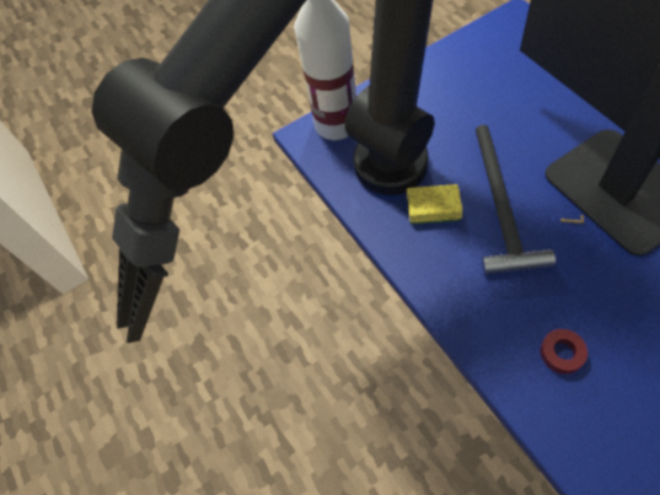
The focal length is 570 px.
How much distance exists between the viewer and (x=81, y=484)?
66.85 inches

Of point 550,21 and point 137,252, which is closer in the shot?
point 137,252

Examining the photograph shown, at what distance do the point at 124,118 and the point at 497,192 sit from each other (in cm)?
62.3

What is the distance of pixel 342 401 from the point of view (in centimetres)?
172.7

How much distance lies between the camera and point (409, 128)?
0.880 metres

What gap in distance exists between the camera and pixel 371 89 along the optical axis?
0.870 m

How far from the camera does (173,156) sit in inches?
22.90

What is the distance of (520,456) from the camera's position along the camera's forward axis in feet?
5.231

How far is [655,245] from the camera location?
89.8 cm

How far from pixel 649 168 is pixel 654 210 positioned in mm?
102

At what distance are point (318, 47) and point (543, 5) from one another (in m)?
0.358

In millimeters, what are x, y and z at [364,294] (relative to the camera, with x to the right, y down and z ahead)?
(114, 154, 1888)

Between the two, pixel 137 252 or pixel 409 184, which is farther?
pixel 409 184

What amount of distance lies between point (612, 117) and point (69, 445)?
5.593ft

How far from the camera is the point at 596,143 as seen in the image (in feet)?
3.300

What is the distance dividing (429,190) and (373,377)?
923 millimetres

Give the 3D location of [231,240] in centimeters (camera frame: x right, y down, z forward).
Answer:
(-34.9, -2.7, 205.0)

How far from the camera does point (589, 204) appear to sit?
94.7 centimetres

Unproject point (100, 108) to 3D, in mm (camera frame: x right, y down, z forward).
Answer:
(-239, -145, 601)

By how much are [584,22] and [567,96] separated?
0.264 m
